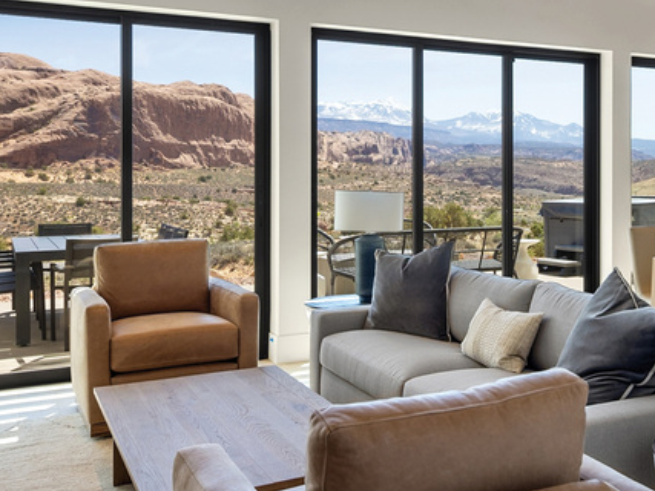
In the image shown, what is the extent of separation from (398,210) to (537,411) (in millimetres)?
3167

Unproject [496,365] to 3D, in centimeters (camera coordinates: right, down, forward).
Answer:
(72, 51, 332)

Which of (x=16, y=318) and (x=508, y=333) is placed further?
(x=16, y=318)

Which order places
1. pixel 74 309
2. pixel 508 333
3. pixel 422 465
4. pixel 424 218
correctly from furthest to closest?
pixel 424 218 → pixel 74 309 → pixel 508 333 → pixel 422 465

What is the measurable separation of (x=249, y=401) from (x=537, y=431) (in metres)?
1.83

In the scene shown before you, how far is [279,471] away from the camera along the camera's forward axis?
243cm

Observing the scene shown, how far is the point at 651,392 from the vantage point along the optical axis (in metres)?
2.57

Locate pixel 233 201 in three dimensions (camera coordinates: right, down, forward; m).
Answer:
(-0.62, -0.31, 5.36)

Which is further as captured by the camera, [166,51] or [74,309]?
[166,51]

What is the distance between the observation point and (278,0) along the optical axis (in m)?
5.14

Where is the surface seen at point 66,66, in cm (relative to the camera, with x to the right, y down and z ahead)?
(-157, -110, 486)

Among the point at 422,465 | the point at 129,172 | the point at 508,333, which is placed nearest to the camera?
the point at 422,465

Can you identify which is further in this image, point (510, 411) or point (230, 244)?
point (230, 244)

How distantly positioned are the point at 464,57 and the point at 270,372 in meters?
3.36

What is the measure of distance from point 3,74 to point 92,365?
6.30ft

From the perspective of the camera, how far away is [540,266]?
6.37 meters

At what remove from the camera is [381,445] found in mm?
1377

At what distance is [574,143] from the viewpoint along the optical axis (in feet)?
21.1

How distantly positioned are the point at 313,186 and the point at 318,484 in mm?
4144

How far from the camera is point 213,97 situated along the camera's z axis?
5.22 meters

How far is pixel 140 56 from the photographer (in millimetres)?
5022

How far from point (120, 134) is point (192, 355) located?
167 cm

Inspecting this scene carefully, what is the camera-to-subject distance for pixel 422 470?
1.41 metres
